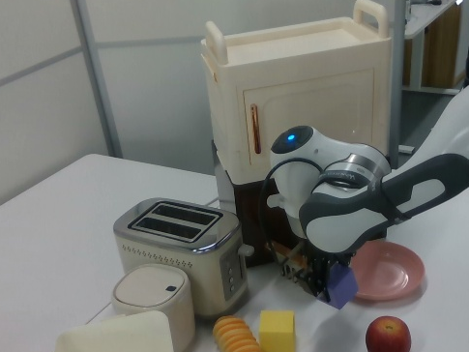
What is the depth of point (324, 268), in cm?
103.3
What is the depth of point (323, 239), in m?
0.81
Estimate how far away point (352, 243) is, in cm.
80.2
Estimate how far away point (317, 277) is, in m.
1.05
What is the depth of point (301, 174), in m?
0.87
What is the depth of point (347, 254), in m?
1.09
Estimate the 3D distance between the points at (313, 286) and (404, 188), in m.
0.36
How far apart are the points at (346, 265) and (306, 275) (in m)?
0.11
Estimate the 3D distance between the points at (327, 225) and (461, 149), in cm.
20.1
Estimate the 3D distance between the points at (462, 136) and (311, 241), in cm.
24.9
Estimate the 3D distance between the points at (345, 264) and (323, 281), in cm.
6.8
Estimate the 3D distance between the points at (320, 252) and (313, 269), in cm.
4.3
